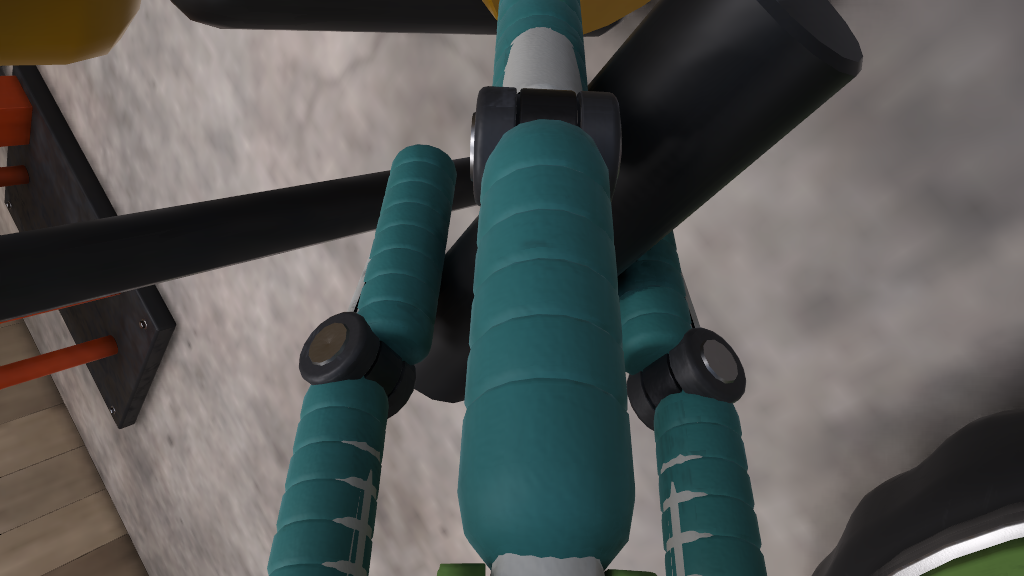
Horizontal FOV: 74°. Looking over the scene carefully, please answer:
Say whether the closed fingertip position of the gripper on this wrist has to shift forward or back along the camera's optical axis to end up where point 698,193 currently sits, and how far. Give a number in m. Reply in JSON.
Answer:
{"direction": "back", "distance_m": 0.031}

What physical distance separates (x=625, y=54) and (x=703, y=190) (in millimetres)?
22

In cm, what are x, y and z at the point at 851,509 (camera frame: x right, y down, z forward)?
(27.0, 17.6, 53.8)

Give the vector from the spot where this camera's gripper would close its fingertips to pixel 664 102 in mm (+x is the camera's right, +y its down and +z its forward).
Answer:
(17, 0, -40)

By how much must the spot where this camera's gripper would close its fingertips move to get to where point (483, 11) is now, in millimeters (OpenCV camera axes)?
(-20, -135, 260)

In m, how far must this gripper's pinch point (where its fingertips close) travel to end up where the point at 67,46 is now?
0.18

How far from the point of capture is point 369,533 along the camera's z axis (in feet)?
0.32

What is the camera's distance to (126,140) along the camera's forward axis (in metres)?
1.26

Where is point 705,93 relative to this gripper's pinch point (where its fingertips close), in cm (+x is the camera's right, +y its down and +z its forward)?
(2.1, -0.1, -4.3)

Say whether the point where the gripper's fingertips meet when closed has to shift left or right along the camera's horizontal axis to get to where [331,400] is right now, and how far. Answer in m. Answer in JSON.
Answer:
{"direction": "left", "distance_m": 0.032}

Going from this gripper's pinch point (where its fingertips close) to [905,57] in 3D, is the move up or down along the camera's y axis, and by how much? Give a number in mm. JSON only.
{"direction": "up", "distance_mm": 125}

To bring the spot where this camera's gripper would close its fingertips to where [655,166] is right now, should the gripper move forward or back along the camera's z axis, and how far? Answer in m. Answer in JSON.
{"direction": "back", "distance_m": 0.035}

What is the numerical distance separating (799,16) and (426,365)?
0.297 feet

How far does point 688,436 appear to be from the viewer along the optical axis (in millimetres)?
105

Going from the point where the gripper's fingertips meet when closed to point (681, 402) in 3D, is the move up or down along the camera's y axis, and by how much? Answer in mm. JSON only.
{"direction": "down", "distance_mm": 43}

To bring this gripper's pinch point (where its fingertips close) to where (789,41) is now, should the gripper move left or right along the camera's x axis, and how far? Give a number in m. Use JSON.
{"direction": "right", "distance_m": 0.029}

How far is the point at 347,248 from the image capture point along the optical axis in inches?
35.13

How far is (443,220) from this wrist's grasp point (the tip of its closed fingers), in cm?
2.0

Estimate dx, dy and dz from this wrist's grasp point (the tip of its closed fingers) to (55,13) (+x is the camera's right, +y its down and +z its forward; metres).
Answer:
(-0.143, -0.060, 0.078)

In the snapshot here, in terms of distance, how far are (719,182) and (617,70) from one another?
0.071 ft
